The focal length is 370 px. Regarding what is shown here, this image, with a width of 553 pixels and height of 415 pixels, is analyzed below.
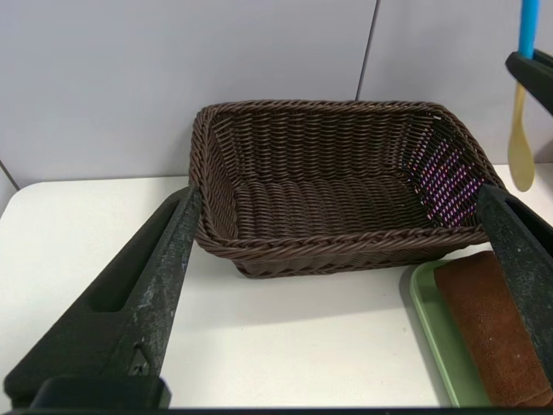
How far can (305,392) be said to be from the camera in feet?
1.033

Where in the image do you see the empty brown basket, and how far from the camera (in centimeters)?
[339, 241], 30.5 centimeters

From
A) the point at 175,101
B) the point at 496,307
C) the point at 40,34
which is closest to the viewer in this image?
the point at 496,307

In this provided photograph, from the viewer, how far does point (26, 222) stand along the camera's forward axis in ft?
1.417

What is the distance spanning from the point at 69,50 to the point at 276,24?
0.638 ft

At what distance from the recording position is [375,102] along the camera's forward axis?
429 millimetres

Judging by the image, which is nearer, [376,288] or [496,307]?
[496,307]

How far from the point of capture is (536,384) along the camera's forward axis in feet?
0.882

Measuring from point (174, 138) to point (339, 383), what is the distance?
316mm

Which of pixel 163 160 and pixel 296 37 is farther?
pixel 163 160

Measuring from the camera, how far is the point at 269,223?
0.423 m

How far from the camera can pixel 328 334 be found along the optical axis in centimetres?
34.9

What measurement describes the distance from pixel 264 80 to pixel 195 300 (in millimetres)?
237

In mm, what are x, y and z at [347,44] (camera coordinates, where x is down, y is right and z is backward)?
(-168, 73, -376)

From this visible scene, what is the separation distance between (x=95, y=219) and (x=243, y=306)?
0.203m

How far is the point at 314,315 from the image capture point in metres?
0.361

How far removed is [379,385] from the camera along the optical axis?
318 mm

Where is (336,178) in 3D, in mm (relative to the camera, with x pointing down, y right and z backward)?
(-37, 78, -479)
